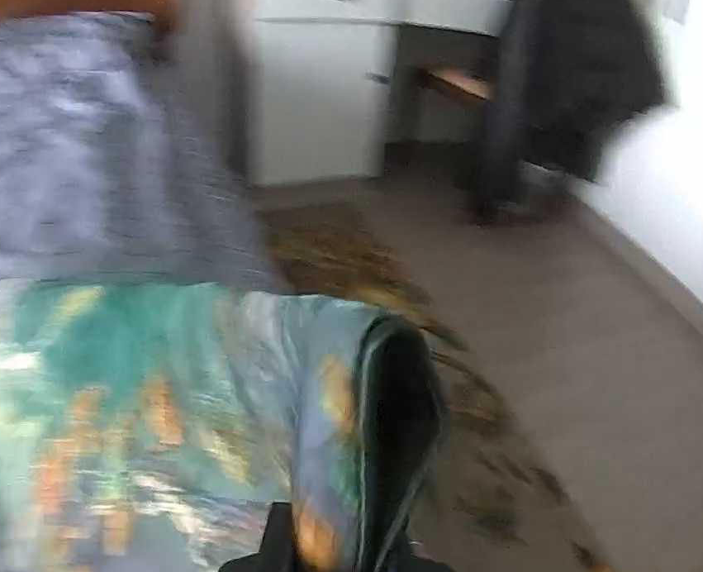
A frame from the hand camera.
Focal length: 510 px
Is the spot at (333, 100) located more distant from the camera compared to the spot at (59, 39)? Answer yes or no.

Yes.

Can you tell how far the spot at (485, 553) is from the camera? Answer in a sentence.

The camera depth at the spot at (485, 553) is 2.4ft.

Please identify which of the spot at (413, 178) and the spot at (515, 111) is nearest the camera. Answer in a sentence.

Between the spot at (515, 111) and the spot at (413, 178), the nearer to the camera turns out to be the spot at (515, 111).

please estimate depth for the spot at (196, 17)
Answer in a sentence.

The distance from the camera to the spot at (196, 17) is 5.7ft.

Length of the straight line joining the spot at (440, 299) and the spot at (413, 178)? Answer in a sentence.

The estimated distance from the spot at (413, 178) to the spot at (440, 299) is 2.6ft.

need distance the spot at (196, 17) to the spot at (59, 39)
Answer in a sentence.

The Euclidean distance from the spot at (196, 17) to the spot at (59, 39) measures 2.4ft.

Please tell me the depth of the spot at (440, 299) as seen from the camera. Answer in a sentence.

In this image, the depth of the spot at (440, 299) is roughly 4.4ft.

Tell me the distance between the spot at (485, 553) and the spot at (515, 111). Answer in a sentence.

The actual distance between the spot at (485, 553) and the spot at (515, 111) is close to 4.3ft.

